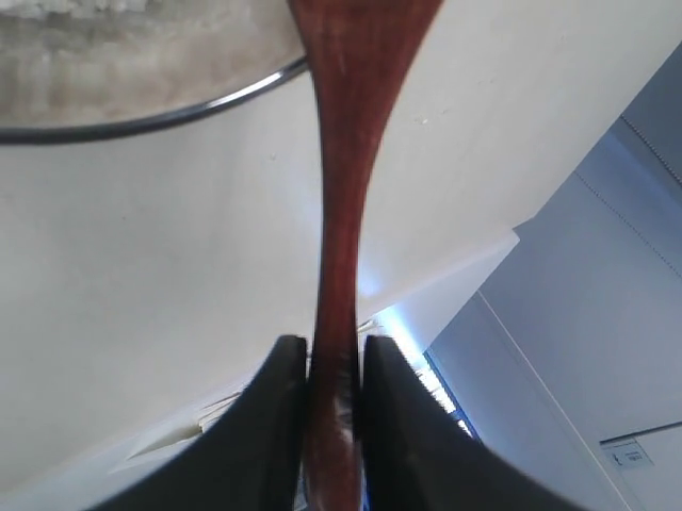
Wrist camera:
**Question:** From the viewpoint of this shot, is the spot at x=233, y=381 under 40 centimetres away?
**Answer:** nope

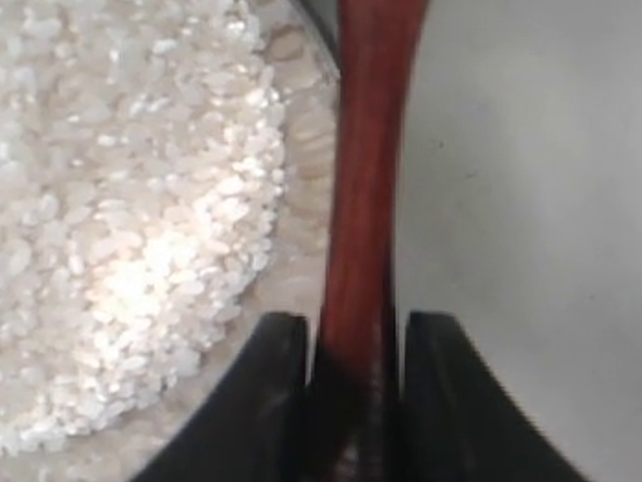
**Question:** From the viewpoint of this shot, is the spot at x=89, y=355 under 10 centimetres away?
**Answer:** nope

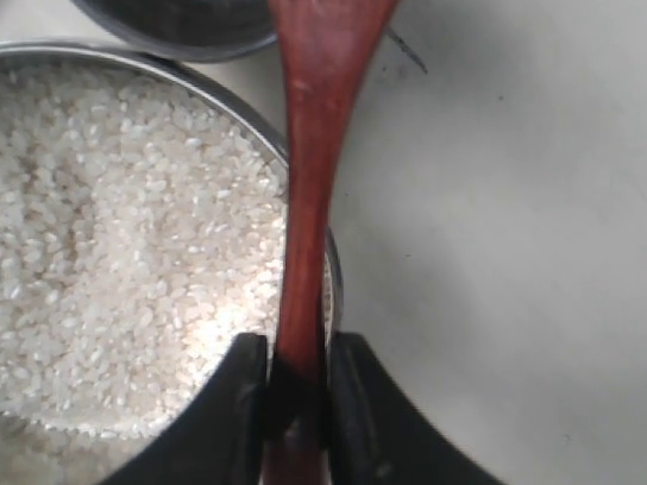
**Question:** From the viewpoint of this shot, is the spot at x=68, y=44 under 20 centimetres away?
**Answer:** yep

